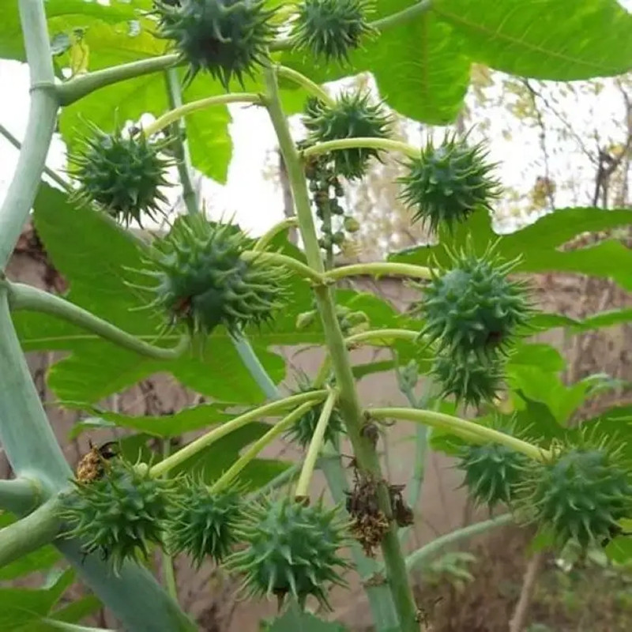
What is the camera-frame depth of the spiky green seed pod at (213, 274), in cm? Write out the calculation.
Edges: (138, 272), (286, 271)
Real span across the line of sight ≈ 3.1 cm
Apparent span = sqrt((286 - 138)^2 + (272 - 271)^2) = 148 px
Focal length ≈ 760 px
Distance = focal length * real span / apparent span = 760 * 3.1 / 148 = 15.9 cm
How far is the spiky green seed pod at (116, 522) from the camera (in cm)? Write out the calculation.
Edges: (66, 495), (160, 544)
Real span across the line of sight ≈ 2.3 cm
Apparent span = sqrt((160 - 66)^2 + (544 - 495)^2) = 106 px
Distance = focal length * real span / apparent span = 760 * 2.3 / 106 = 16.5 cm
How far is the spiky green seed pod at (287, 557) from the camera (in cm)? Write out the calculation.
Edges: (224, 564), (349, 564)
Real span across the line of sight ≈ 2.6 cm
Apparent span = 349 - 224 = 125 px
Distance = focal length * real span / apparent span = 760 * 2.6 / 125 = 15.8 cm
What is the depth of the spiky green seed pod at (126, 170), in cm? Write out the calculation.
Edges: (67, 167), (171, 166)
Real span across the line of sight ≈ 2.6 cm
Apparent span = sqrt((171 - 67)^2 + (167 - 166)^2) = 104 px
Distance = focal length * real span / apparent span = 760 * 2.6 / 104 = 19.0 cm
